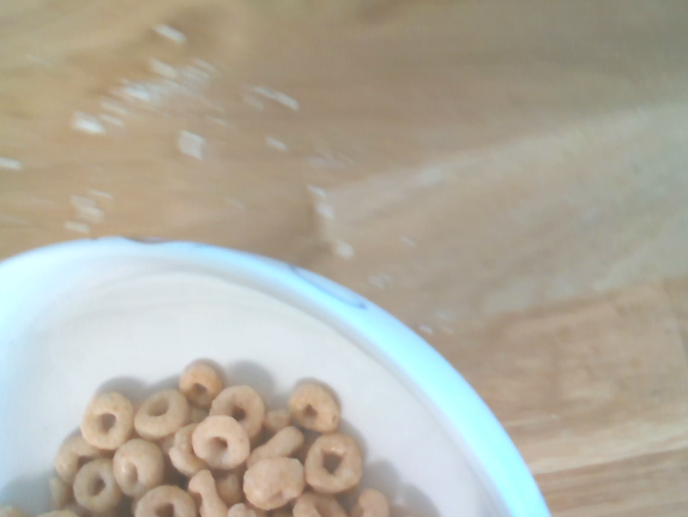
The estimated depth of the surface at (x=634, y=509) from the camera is 0.216 m.
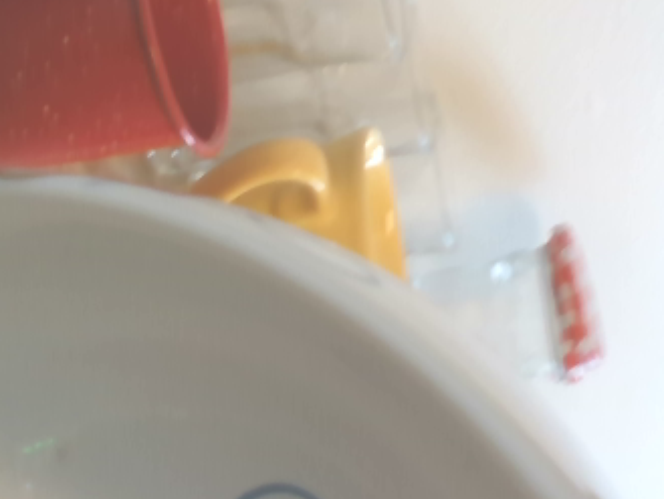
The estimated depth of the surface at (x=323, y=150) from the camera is 0.536 m.
